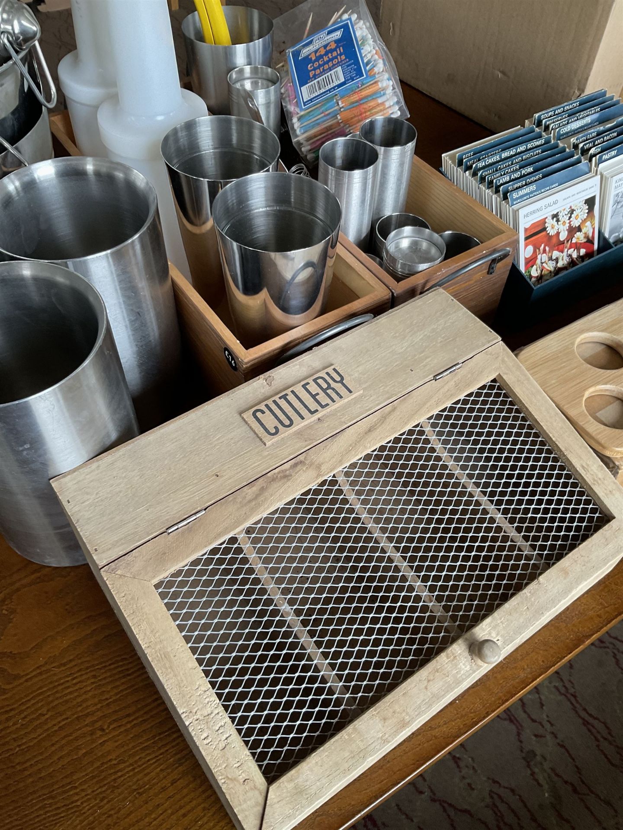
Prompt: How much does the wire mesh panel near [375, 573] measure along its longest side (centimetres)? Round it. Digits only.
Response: 29

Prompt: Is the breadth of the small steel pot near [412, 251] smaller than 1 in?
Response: No

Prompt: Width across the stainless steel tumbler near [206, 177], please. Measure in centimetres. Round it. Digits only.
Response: 9

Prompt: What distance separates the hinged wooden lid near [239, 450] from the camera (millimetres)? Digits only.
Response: 679

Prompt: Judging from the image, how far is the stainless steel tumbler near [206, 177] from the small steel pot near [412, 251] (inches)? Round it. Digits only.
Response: 8

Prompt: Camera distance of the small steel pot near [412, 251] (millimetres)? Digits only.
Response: 864

